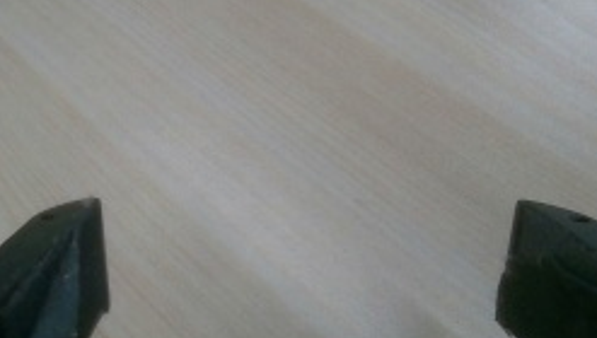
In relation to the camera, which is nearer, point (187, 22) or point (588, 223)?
point (588, 223)

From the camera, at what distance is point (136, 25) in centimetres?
17.7

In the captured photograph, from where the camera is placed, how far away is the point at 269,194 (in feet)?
0.48

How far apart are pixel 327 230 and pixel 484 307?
0.04 metres

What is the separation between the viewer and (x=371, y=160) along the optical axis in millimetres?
152

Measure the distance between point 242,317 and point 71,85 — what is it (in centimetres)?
9.4

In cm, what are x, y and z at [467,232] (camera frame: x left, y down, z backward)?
(-4.4, 1.7, -14.2)

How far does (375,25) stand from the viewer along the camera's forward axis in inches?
7.03

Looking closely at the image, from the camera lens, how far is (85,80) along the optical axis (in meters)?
0.17

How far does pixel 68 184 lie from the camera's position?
0.15 metres

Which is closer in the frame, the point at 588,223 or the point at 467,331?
the point at 588,223

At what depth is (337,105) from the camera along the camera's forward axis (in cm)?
16.2

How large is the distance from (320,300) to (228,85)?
0.07 meters

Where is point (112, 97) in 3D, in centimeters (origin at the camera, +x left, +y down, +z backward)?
(5.9, -2.2, -16.2)

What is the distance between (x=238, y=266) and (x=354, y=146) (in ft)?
0.16

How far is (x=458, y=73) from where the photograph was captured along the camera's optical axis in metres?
0.17

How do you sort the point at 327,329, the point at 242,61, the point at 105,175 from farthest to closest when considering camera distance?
the point at 242,61, the point at 105,175, the point at 327,329

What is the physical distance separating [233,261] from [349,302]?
0.103ft

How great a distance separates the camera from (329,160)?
0.498 ft

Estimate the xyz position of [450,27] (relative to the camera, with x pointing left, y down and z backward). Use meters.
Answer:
(-0.049, -0.046, -0.179)

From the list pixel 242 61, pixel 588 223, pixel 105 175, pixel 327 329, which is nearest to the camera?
pixel 588 223

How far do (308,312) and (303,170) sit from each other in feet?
0.13

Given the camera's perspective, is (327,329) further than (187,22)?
No
